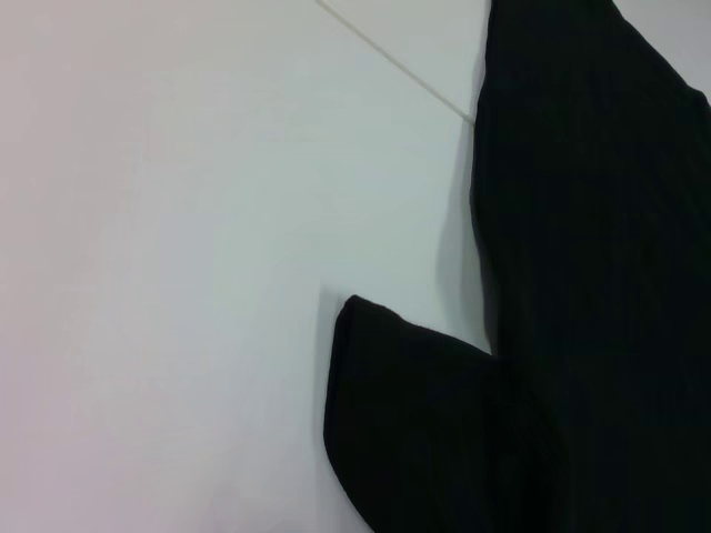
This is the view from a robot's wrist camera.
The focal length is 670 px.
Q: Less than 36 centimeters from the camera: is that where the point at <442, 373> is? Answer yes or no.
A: yes
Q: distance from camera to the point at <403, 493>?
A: about 21.6 centimeters
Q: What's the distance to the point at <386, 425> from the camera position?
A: about 22.1 centimeters
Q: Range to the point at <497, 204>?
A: about 32.3 centimeters
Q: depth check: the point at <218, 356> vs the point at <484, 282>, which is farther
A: the point at <484, 282>
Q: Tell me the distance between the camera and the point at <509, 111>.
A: about 36.7 centimeters
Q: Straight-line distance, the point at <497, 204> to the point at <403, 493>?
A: about 15.8 centimeters
